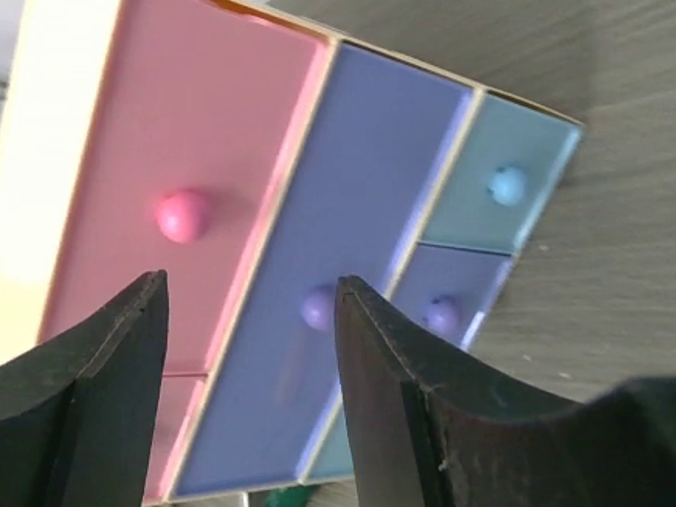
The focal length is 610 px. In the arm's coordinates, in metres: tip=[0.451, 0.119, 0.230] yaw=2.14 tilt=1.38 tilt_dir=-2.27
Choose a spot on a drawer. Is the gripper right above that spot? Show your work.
Drawer: pixel (388, 118)
Going straight down, the gripper lands at: (674, 343)
Gap right in the image ≈ -0.032 m
Gap up in the image ≈ 0.086 m
Image right, in the arm's axes = (cos(yaw), sin(yaw)) = (cos(2.14), sin(2.14)) = (-0.539, 0.842)
Image up, in the arm's axes = (-sin(yaw), cos(yaw)) = (-0.842, -0.539)
Move = gap right · image right + gap up · image up = -0.032 · (-0.539, 0.842) + 0.086 · (-0.842, -0.539) = (-0.055, -0.073) m
New position = tip + move = (0.451, 0.119) + (-0.055, -0.073) = (0.396, 0.046) m
Length of the move = √((-0.055)² + (-0.073)²) = 0.091 m
Lined up (within 0.02 m)? 0.091 ≥ 0.02, so no
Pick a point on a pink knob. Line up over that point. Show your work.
Pink knob: pixel (182, 213)
Going straight down, the gripper lands at: (674, 343)
Gap right in the image ≈ -0.064 m
Gap up in the image ≈ 0.040 m
Image right, in the arm's axes = (cos(yaw), sin(yaw)) = (cos(2.14), sin(2.14)) = (-0.539, 0.842)
Image up, in the arm's axes = (-sin(yaw), cos(yaw)) = (-0.842, -0.539)
Move = gap right · image right + gap up · image up = -0.064 · (-0.539, 0.842) + 0.040 · (-0.842, -0.539) = (0.001, -0.075) m
New position = tip + move = (0.451, 0.119) + (0.001, -0.075) = (0.452, 0.044) m
Length of the move = √(0.001² + (-0.075)²) = 0.075 m
Lined up before moving (within 0.02 m)? 0.075 ≥ 0.02, so no
